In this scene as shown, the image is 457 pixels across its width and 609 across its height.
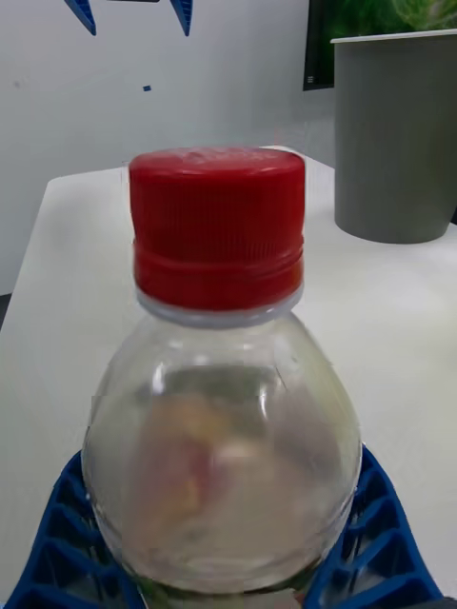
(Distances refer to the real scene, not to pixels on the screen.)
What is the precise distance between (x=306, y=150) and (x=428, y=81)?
175.6 cm

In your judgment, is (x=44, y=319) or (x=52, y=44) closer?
(x=44, y=319)

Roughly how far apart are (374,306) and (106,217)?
471mm

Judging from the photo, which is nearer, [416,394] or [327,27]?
[416,394]

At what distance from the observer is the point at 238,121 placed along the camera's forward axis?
1795mm

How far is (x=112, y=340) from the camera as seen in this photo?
14.30 inches

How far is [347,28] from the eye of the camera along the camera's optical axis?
1403 millimetres

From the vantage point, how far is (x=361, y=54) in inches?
15.61

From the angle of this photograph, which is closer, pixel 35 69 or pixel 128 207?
pixel 128 207

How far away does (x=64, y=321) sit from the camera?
39.1cm

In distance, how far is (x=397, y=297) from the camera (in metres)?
0.40

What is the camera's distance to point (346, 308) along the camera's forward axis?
1.268 ft

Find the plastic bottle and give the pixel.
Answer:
(224, 419)

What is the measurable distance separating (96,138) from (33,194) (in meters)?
0.38

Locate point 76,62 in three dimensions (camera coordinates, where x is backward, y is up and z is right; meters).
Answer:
(-1.466, 0.973, -0.587)

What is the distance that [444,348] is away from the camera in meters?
0.33

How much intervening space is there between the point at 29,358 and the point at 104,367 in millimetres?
75

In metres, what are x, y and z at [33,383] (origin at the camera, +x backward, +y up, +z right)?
(-0.315, -0.065, -0.162)
